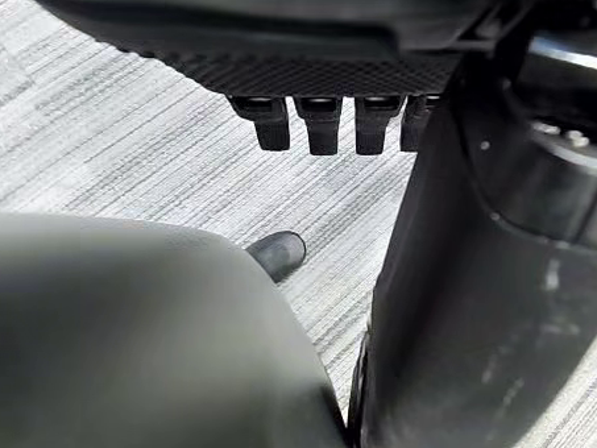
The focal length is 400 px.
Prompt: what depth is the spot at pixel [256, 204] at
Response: About 63.1 centimetres.

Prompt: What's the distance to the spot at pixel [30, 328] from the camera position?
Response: About 10.0 centimetres.

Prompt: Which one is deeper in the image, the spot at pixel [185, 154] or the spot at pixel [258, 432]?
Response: The spot at pixel [185, 154].

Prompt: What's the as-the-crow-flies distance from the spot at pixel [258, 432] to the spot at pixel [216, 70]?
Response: About 8.1 centimetres.

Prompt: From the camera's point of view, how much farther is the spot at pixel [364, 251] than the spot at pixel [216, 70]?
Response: About 55.6 centimetres.

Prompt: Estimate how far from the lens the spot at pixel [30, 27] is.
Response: About 61.7 centimetres.

